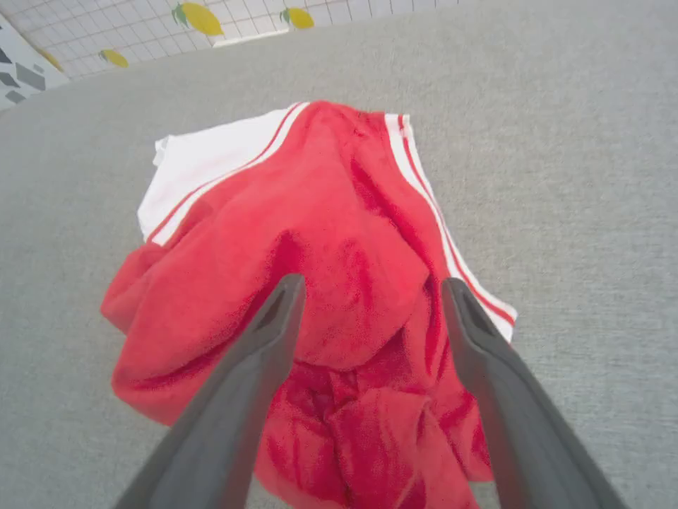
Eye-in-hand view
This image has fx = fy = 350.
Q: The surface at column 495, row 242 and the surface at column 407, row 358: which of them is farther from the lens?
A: the surface at column 495, row 242
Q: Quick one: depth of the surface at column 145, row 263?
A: about 211 millimetres
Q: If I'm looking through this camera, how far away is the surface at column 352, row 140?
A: about 233 millimetres
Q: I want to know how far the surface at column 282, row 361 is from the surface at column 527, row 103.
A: about 238 millimetres
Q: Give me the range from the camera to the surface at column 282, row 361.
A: about 87 millimetres
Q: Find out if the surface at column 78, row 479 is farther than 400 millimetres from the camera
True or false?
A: false
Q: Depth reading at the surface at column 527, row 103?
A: about 227 millimetres
